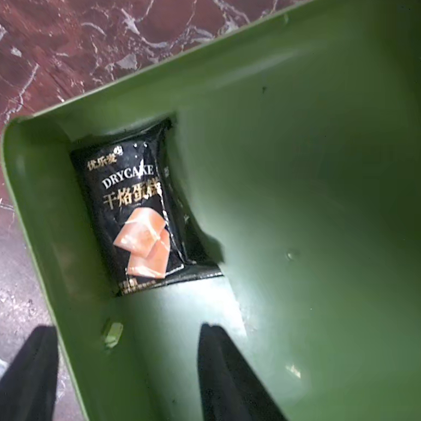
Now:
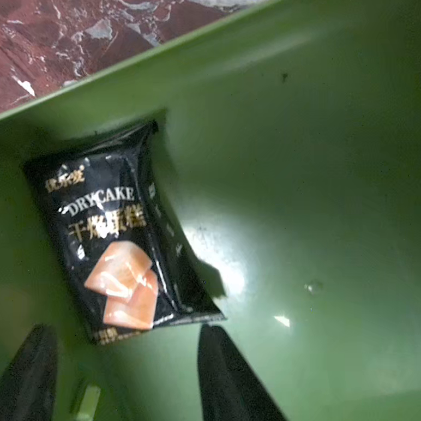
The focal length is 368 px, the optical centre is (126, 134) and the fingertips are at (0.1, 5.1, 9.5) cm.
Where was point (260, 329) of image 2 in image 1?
[250, 288]
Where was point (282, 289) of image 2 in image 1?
[267, 255]
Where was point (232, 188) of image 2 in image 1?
[227, 173]
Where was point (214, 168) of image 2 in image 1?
[213, 157]
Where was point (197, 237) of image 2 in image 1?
[200, 211]
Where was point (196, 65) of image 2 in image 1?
[197, 77]
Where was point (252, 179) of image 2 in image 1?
[242, 166]
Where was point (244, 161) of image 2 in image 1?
[236, 153]
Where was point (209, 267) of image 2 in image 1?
[209, 236]
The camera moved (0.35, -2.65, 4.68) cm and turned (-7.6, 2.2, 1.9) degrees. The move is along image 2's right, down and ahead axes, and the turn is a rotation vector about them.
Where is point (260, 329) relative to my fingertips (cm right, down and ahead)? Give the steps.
In image 1: (250, 288)
Lens distortion: small
With the camera's turn undone = (250, 288) rotated by (7.6, -2.2, -1.9) degrees = (233, 228)
Disparity in y = 228 - 329 = -101 px
Pixels from centre = 228 - 134 = 94 px
Depth = (focal length * move down - pixels from centre * move ahead) / disparity = (368 * (-2.65) - 94 * 4.68) / (-101) = (-975.2 - 439.92) / (-101) = -1415.12 / (-101) = 14.0 cm
Right of the camera ~ 5.2 cm
Down from the camera ~ 7.0 cm
Offset = (right, down, depth) - fingertips = (5.2, 7.0, 14.0) - (0.1, 5.1, 9.5) = (5.1, 1.9, 4.5) cm
Between the fingers? no
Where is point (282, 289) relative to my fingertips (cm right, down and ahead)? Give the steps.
In image 1: (267, 255)
Lens distortion: small
With the camera's turn undone = (267, 255) rotated by (7.6, -2.2, -1.9) degrees = (250, 197)
Disparity in y = 197 - 289 = -92 px
Pixels from centre = 197 - 134 = 63 px
Depth = (focal length * move down - pixels from centre * move ahead) / disparity = (368 * (-2.65) - 63 * 4.68) / (-92) = (-975.2 - 294.84) / (-92) = -1270.04 / (-92) = 13.8 cm
Right of the camera ~ 5.9 cm
Down from the camera ~ 5.4 cm
Offset = (right, down, depth) - fingertips = (5.9, 5.4, 13.8) - (0.1, 5.1, 9.5) = (5.8, 0.3, 4.3) cm
Between the fingers? no
